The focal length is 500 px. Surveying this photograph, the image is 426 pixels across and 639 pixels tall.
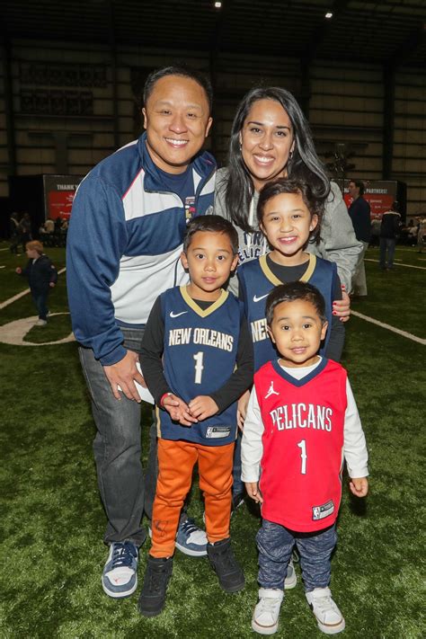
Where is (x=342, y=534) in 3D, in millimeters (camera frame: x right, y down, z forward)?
(674, 1115, 2611)

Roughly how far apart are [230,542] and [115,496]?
0.61 meters

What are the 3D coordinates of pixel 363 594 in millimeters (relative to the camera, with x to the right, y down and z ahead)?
(650, 1187, 2170)

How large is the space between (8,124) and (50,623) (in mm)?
25141

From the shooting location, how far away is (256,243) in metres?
2.36

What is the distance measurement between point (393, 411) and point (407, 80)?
1082 inches

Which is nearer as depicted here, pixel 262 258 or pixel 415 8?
pixel 262 258

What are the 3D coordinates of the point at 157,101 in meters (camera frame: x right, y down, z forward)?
(-0.23, -0.89, 2.06)

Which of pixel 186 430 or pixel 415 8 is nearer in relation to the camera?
pixel 186 430

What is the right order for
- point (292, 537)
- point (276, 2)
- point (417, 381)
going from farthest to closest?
point (276, 2)
point (417, 381)
point (292, 537)

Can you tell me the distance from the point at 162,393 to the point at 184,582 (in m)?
0.91

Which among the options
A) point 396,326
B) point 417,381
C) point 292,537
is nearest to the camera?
point 292,537

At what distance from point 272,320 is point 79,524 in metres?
1.63

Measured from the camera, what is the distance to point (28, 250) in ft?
22.4

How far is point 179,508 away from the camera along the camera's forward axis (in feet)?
7.14

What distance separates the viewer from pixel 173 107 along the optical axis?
2.04 meters

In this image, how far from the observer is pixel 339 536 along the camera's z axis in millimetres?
2605

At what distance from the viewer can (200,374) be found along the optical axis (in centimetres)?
208

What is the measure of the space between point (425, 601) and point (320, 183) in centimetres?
184

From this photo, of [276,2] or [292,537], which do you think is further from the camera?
[276,2]

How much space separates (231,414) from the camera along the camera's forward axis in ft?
7.07

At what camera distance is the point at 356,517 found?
2748 mm

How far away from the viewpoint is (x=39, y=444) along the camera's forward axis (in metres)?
3.59
